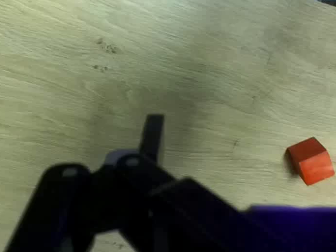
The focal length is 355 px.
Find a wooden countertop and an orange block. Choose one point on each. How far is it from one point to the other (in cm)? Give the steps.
Wooden countertop: at (29, 58), depth ≈ 40.8 cm
Orange block: at (311, 160), depth ≈ 45.9 cm
Difference in the image plane ≈ 36.5 cm
Depth difference = 45.9 − 40.8 = 5.1 cm
Total distance = √(difference in the image plane² + depth difference²) = √(36.5² + 5.1²) = 36.9 cm
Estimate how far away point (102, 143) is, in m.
0.451
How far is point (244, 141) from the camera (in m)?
0.472
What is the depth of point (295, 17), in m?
0.427
